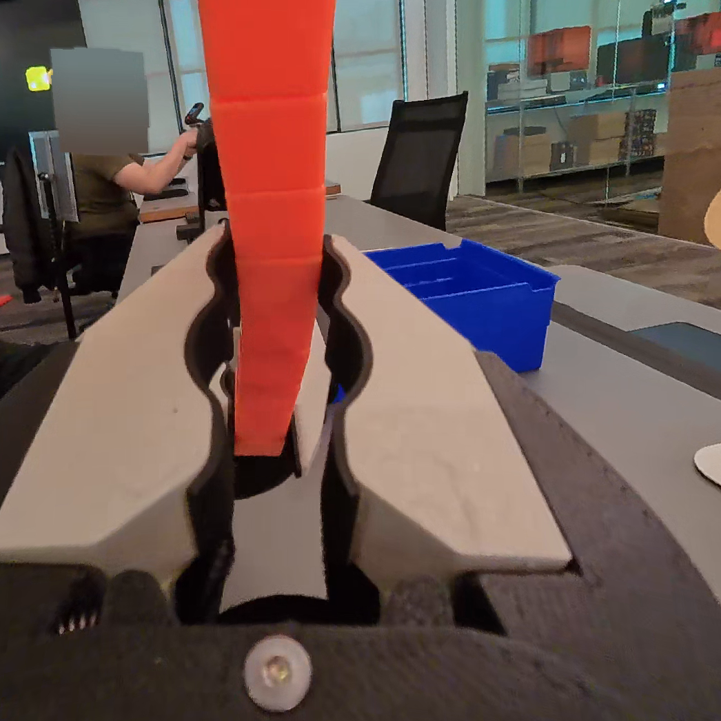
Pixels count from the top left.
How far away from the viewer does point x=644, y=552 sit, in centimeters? 7.3 centimeters
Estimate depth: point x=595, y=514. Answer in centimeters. 7.6 centimeters
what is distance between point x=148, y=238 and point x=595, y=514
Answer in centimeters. 167.7 centimeters
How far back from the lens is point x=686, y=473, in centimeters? 46.6 centimeters
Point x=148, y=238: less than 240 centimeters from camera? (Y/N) Y
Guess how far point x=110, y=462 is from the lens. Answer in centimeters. 7.1 centimeters
